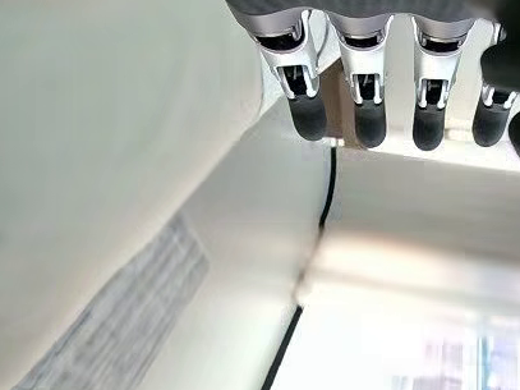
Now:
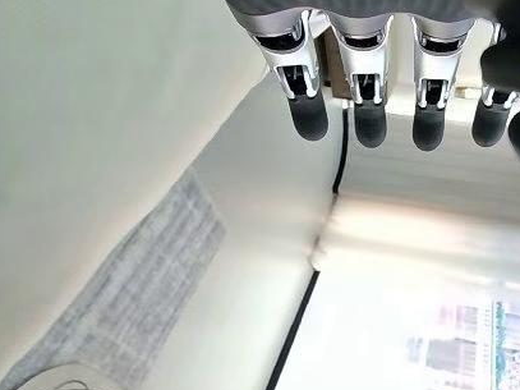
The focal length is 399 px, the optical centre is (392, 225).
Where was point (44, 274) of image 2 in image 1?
[30, 315]
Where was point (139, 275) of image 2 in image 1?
[120, 311]
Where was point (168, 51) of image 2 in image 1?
[164, 106]
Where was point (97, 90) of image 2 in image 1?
[96, 142]
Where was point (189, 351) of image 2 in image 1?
[166, 389]
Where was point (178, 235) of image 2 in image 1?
[161, 270]
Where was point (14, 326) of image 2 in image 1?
out of view
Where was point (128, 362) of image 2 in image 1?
out of view
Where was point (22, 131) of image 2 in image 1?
[22, 181]
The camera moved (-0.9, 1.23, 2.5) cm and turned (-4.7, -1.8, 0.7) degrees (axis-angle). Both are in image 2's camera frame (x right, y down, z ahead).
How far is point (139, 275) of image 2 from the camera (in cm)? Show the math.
In image 1: (120, 311)
Lens distortion: small
Corrected for the turn = (120, 311) rotated by (4.7, 1.8, -0.7) degrees = (142, 279)
Parallax in y = 279 - 275 = 4 px, too small to triangulate
Depth by eye: about 98.8 cm
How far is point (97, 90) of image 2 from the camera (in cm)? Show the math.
In image 1: (96, 142)
Lens distortion: small
Corrected for the turn = (96, 142) rotated by (4.7, 1.8, -0.7) degrees = (108, 113)
Parallax in y = 113 - 90 = 23 px
Pixels from centre = 113 - 225 = -112 px
Depth = (focal length * move down - pixels from centre * move ahead) / parallax = (399 * 1.23 - (-112) * 2.5) / 23 = (490.77 - (-280)) / 23 = 770.77 / 23 = 33.5 cm
